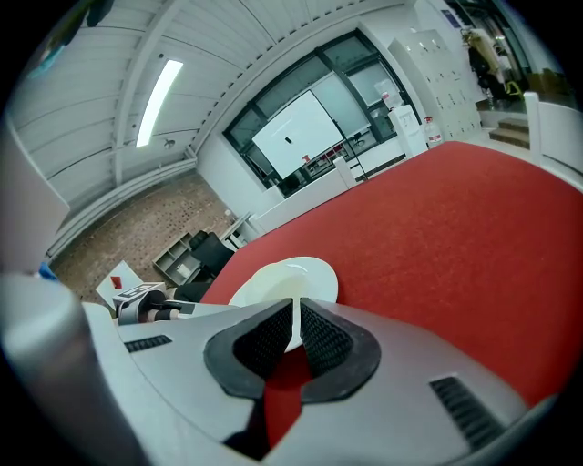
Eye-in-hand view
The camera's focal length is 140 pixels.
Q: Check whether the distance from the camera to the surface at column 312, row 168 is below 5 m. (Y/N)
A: Y.
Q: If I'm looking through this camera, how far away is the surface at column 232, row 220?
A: 3.27 m.
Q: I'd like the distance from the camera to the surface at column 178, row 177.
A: 2.45 m.
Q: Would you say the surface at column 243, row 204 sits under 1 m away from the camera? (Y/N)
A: N.
